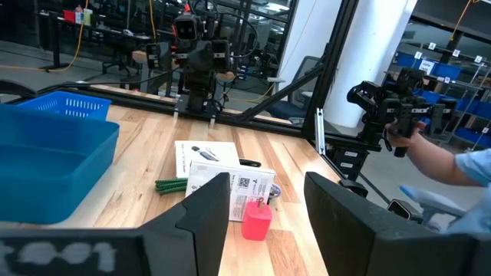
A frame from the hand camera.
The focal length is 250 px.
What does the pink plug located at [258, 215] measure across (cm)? 3.5 cm
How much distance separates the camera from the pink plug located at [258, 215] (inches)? 12.7 in
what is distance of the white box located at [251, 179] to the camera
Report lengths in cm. 33.1 cm
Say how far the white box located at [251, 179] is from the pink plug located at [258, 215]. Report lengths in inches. 1.9 in
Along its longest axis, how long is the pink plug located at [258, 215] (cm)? 5.4 cm
